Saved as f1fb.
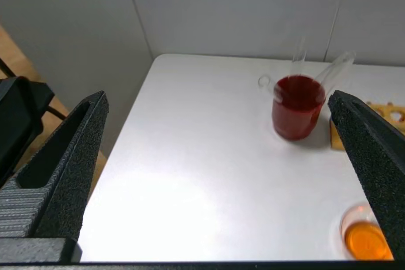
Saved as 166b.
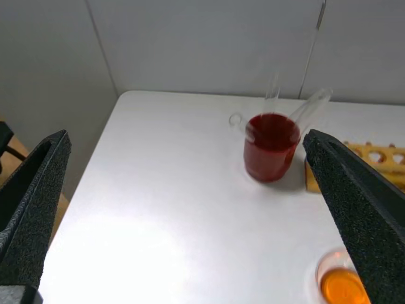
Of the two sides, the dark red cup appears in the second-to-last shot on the right.
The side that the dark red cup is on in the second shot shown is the right.
